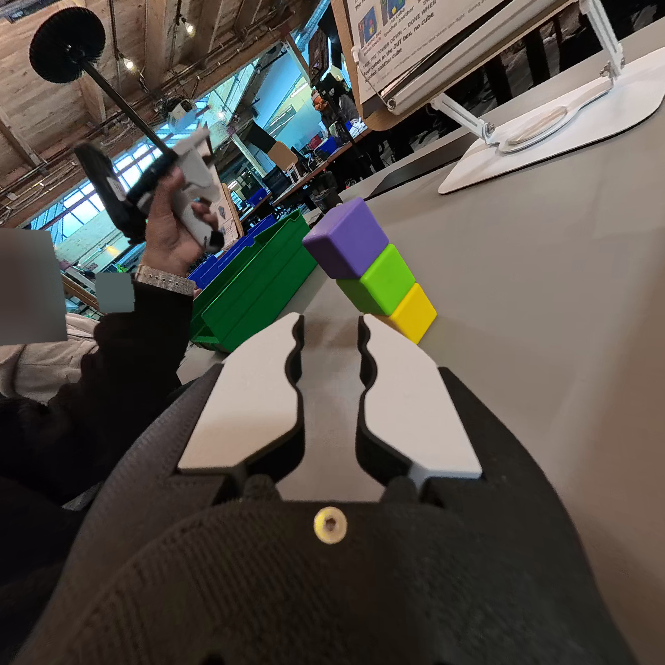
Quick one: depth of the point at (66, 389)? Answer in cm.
40.7 centimetres
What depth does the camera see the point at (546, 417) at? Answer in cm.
15.0 centimetres
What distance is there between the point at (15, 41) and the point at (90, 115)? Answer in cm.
201.8 centimetres
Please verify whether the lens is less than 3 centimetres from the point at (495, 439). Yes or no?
No
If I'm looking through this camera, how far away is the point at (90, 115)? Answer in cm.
471.1 centimetres
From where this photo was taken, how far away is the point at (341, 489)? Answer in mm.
198 millimetres
